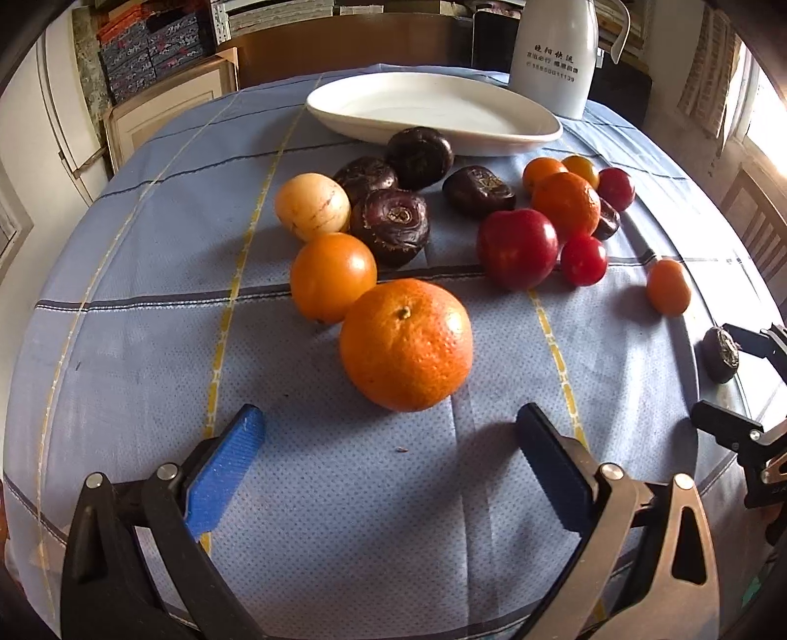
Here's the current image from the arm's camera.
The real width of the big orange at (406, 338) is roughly 0.04 m.
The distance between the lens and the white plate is 0.27 m.
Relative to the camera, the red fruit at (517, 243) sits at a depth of 0.12 m.
